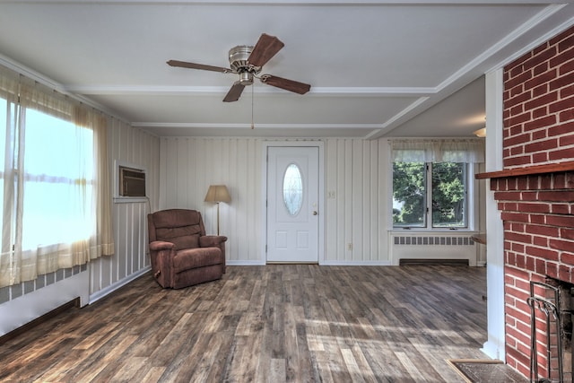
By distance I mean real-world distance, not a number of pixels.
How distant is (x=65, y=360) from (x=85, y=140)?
6.98 feet

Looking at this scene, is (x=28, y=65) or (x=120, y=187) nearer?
(x=28, y=65)

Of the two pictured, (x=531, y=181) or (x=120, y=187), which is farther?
(x=120, y=187)

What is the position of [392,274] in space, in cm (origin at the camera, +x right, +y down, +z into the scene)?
(164, 129, 446)

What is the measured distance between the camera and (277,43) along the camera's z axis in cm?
158

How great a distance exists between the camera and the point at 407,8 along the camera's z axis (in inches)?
63.3

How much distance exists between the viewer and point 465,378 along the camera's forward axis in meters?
1.90

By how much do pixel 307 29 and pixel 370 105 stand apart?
173 centimetres

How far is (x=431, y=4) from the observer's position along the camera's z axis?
1572 mm

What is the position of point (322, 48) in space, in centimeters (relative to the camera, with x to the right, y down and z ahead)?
(25, -102, 204)

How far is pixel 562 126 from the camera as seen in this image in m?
1.66

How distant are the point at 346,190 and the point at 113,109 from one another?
369 centimetres

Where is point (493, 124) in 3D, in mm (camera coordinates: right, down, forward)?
(1549, -504, 2143)

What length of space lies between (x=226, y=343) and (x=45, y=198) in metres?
2.07

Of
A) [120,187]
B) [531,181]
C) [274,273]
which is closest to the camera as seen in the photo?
[531,181]

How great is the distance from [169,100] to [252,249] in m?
2.86

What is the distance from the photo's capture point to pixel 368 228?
508 centimetres

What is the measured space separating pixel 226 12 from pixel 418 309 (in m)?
3.21

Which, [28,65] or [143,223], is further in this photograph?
[143,223]

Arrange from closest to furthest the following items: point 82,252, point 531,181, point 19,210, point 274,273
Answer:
1. point 531,181
2. point 19,210
3. point 82,252
4. point 274,273

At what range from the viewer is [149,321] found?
272 cm

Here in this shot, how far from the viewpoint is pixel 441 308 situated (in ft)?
10.2

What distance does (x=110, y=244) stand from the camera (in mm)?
3395
